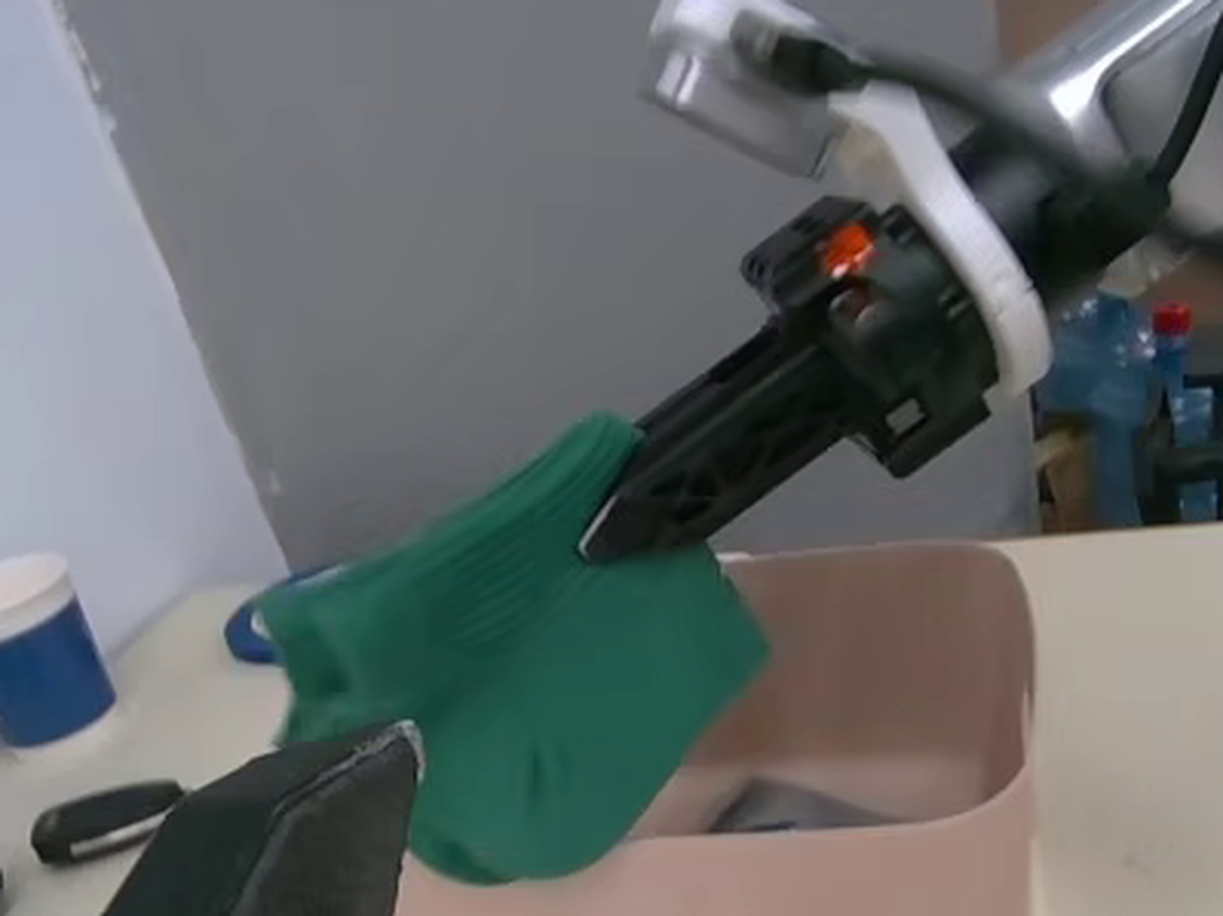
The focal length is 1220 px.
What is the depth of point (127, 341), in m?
0.778
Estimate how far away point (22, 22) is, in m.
0.714
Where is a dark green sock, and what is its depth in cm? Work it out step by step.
Pixel: (562, 681)
Endpoints: (433, 526), (612, 844)
Apparent span = sqrt((612 - 433)**2 + (844 - 526)**2) = 365 px
Real span ~ 8.9 cm
Distance = focal length * real span / apparent span = 1220 * 8.9 / 365 = 29.7 cm
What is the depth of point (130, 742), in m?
0.651
